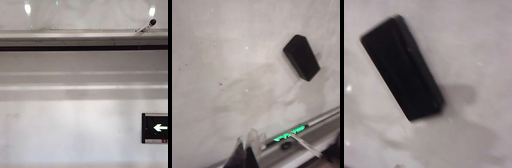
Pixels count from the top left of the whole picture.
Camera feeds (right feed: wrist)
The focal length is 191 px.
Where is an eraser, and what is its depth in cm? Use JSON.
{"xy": [402, 67], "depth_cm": 22.7}
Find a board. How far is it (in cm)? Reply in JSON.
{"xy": [489, 63], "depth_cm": 20.6}
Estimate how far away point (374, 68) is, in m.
0.251
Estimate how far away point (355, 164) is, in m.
0.367
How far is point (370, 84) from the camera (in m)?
0.265
